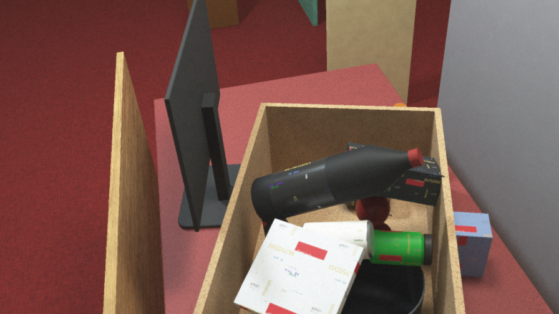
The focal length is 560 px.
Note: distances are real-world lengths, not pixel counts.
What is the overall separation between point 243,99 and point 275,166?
0.390 meters

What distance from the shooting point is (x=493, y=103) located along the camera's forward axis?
5.269ft

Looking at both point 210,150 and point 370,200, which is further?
point 210,150

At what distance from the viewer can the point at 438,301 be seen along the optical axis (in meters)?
1.012

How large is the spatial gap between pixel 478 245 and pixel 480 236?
0.077 ft

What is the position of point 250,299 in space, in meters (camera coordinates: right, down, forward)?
(-0.047, 0.232, 0.906)

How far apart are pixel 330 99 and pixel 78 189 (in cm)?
147.1

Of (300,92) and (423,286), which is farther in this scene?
(300,92)

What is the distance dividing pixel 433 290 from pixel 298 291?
0.333 metres

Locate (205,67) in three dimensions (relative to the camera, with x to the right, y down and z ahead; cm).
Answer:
(-16.8, -20.3, 126.5)

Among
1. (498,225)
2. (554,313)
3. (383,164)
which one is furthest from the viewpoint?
(498,225)

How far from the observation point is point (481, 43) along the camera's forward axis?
161.1cm

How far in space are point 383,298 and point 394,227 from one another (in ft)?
0.656

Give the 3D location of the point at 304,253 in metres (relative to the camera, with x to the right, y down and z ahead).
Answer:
(0.042, 0.161, 0.924)

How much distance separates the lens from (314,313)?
865mm

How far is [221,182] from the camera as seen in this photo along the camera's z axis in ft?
4.286

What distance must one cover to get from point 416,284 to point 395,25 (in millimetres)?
1850

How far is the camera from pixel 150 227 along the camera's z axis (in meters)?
1.526

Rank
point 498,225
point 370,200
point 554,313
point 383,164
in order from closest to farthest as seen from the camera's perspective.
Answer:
point 383,164, point 370,200, point 554,313, point 498,225

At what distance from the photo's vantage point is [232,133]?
1569 millimetres

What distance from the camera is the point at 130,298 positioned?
1059mm

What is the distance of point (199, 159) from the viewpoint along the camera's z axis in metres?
1.132

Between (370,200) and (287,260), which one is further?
(370,200)
